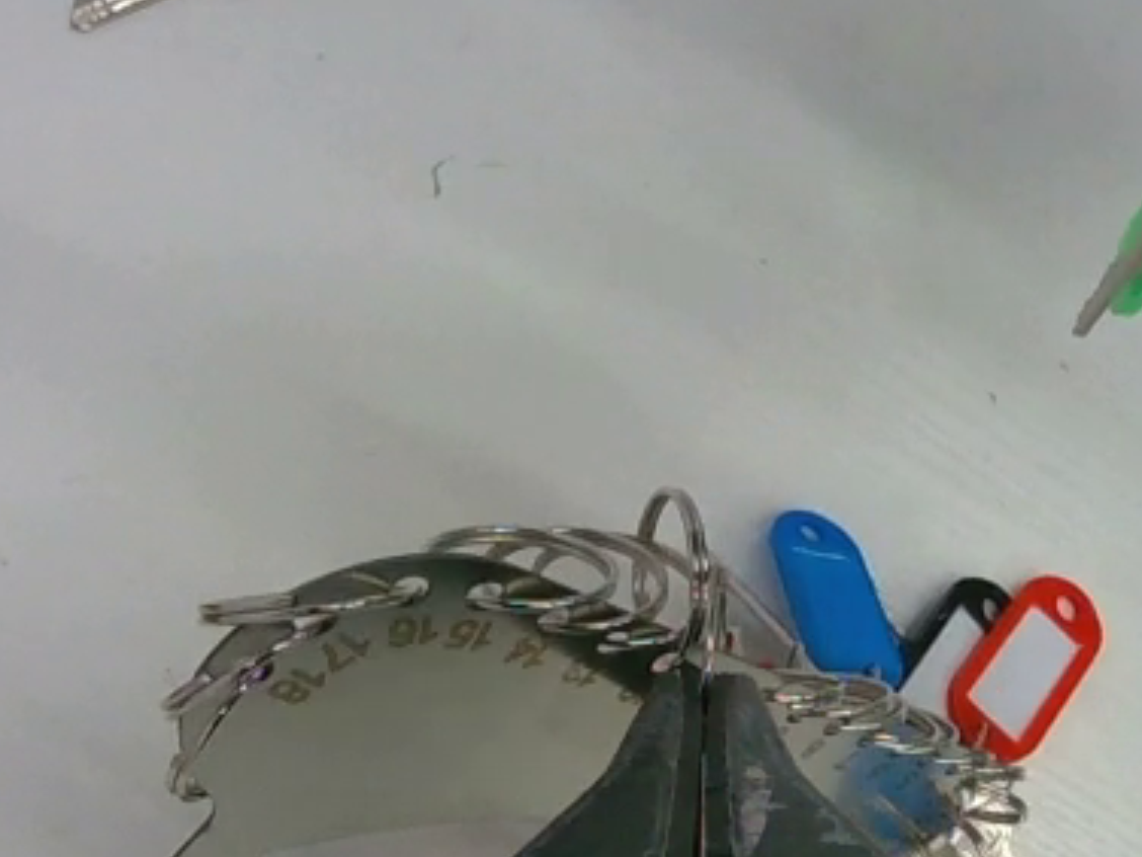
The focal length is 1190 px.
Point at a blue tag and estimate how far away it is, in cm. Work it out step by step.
Position in the image: (842, 624)
Edge pixels: (795, 617), (873, 584)
Span in the image = sqrt((873 - 795)**2 + (617 - 584)**2) = 85 px
Actual span ~ 1.8 cm
Depth = focal length * actual span / span in the image = 1190 * 1.8 / 85 = 25.2 cm
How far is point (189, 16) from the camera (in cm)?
27.1
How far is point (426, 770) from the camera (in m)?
0.145
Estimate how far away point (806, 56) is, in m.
0.294
